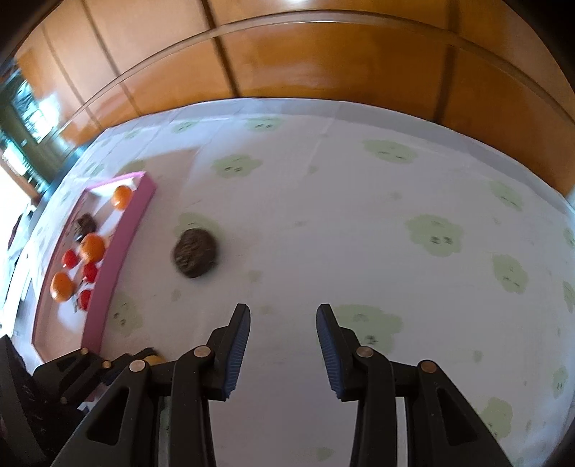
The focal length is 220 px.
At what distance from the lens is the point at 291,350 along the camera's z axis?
15.0cm

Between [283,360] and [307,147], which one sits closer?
[283,360]

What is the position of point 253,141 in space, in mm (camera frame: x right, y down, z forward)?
(-39, -145, 266)

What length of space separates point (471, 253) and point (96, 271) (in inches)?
16.14

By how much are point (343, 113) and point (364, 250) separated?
0.725ft

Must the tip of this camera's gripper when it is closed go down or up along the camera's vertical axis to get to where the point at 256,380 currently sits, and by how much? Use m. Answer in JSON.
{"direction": "down", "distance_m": 0.060}

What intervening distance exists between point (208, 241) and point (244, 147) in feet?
0.494

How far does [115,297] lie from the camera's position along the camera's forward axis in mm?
192

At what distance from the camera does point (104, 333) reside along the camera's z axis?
0.174 meters

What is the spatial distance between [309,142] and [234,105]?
0.195m

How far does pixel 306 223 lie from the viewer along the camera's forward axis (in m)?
0.197

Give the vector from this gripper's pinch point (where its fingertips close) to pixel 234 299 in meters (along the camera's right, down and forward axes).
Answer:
(-0.041, 0.004, 0.046)

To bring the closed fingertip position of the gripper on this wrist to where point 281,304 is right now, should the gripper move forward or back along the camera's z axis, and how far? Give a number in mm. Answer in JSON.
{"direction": "forward", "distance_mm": 39}

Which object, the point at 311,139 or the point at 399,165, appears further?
the point at 311,139

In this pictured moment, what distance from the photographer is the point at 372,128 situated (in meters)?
0.246

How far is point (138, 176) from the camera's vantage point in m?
0.243

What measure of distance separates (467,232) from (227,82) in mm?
470

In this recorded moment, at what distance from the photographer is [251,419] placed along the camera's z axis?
5.04 inches

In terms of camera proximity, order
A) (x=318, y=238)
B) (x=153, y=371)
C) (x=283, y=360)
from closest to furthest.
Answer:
(x=153, y=371) → (x=283, y=360) → (x=318, y=238)

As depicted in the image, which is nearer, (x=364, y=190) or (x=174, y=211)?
(x=364, y=190)

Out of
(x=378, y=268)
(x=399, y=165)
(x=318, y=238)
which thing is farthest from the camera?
(x=399, y=165)

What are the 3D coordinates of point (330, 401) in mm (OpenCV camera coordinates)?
(34, 107, 128)

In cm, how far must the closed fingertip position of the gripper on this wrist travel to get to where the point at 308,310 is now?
3.9

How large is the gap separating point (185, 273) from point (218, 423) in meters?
0.130

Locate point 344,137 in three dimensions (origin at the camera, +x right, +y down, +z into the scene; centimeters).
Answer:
(7.7, -14.2, 24.4)

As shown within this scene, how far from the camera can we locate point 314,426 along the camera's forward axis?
0.120 metres

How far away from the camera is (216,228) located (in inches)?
8.34
